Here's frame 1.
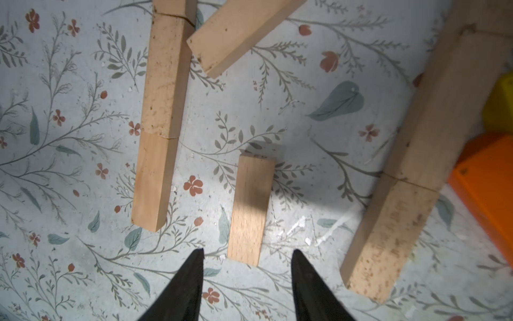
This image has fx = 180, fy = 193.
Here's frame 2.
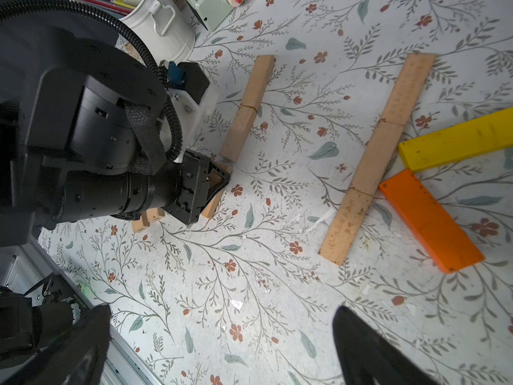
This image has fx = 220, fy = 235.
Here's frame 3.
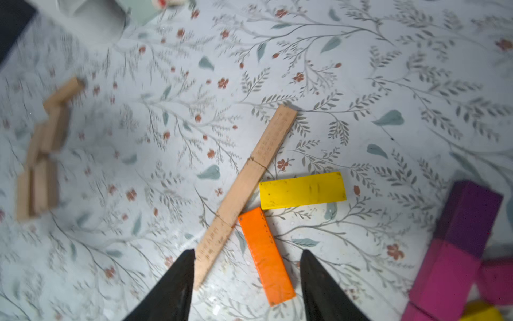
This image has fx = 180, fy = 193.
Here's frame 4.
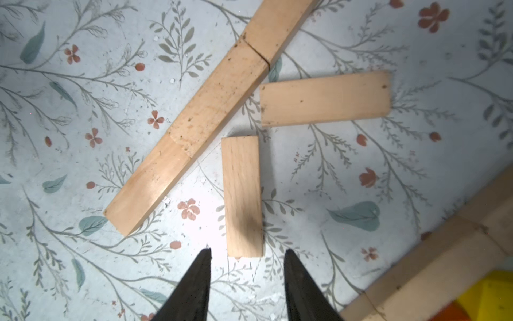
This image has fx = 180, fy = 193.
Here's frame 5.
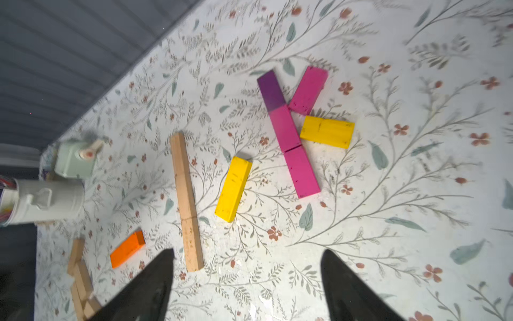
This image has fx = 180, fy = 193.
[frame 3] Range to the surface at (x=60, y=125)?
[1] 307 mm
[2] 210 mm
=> 1
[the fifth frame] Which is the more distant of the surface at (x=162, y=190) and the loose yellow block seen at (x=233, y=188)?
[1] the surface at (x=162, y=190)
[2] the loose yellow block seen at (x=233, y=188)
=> 1
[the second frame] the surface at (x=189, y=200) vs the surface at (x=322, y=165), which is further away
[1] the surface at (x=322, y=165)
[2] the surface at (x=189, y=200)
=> 1
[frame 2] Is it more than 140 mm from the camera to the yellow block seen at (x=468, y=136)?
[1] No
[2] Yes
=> 2
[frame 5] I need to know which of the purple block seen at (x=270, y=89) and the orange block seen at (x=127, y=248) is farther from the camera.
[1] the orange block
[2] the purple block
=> 1
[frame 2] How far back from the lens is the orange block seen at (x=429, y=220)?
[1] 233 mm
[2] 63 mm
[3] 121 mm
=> 1
